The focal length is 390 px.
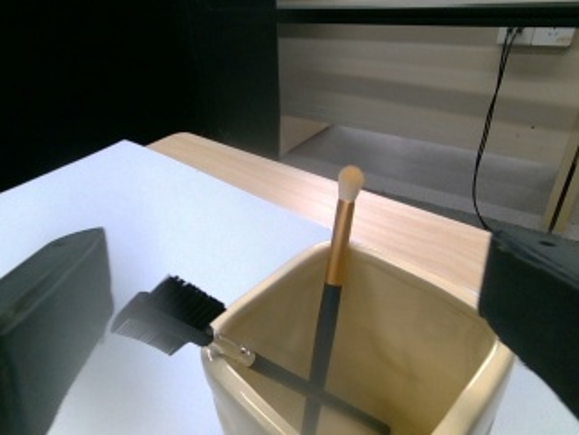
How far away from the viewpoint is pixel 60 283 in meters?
0.067

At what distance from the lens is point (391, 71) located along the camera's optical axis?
54.40 inches

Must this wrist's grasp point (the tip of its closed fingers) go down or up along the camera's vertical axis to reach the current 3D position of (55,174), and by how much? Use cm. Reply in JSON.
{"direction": "up", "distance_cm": 6.6}

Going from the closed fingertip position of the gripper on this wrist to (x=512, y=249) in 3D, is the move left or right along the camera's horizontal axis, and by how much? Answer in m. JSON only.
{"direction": "right", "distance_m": 0.045}

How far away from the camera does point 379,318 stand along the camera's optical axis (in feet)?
0.573

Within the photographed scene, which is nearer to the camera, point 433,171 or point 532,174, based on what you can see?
point 532,174

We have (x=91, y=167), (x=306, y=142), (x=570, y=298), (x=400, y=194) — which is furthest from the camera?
(x=306, y=142)

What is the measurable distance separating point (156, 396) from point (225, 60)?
105.4 centimetres

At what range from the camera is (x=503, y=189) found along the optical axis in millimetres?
1426

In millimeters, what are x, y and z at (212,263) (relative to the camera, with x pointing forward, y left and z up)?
(333, 66, -40)

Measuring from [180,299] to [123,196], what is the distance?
373 millimetres

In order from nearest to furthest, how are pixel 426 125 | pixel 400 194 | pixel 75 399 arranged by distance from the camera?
pixel 75 399 < pixel 426 125 < pixel 400 194

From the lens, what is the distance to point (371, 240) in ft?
1.191

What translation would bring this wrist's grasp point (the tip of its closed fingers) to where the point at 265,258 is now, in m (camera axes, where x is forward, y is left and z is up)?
(0.221, 0.022, -0.026)

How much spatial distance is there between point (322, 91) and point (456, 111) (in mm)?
522

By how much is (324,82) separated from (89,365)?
1485 mm

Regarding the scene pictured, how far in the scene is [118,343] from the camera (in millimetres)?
269

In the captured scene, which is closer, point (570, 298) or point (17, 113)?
point (570, 298)

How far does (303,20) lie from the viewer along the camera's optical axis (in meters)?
1.089

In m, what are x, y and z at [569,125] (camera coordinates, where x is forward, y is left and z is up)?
(1.154, -0.779, 0.256)

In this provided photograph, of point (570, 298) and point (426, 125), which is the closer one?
point (570, 298)

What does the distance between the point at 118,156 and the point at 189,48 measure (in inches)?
23.57

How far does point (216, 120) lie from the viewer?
1159 millimetres

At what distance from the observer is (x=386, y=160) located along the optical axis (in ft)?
5.749

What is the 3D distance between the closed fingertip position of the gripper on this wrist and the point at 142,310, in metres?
0.045

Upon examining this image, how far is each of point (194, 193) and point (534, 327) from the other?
391mm

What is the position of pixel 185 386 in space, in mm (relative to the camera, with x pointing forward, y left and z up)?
(238, 65, -105)
